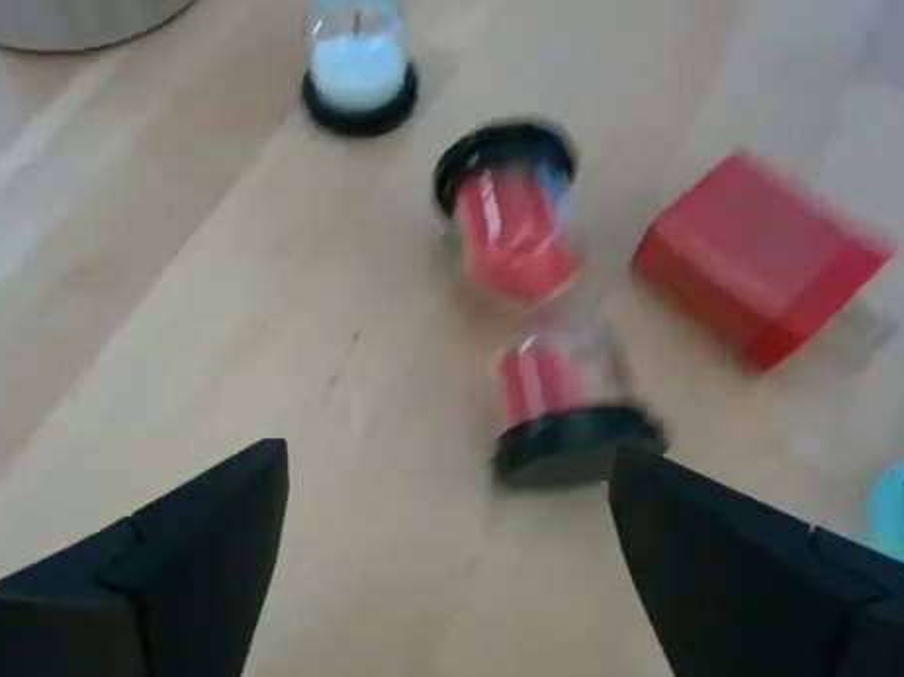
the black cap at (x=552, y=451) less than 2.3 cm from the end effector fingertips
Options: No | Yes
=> No
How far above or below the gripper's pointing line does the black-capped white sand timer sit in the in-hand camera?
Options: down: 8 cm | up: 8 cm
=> up: 8 cm
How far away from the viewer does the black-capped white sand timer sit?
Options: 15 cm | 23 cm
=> 23 cm
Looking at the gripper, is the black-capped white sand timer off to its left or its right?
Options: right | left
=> left
